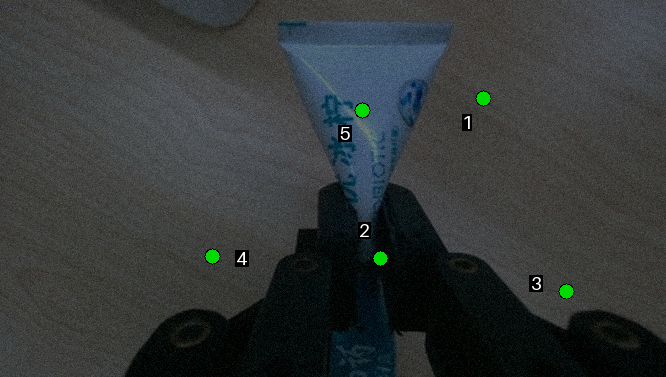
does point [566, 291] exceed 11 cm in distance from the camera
yes
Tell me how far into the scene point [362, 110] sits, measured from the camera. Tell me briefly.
8.1 cm, roughly.
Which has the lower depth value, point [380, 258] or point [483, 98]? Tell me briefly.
Point [380, 258] sits closer.
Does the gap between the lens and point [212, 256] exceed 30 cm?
no
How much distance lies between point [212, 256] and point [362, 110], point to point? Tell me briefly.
About 13.8 cm, straight-line.
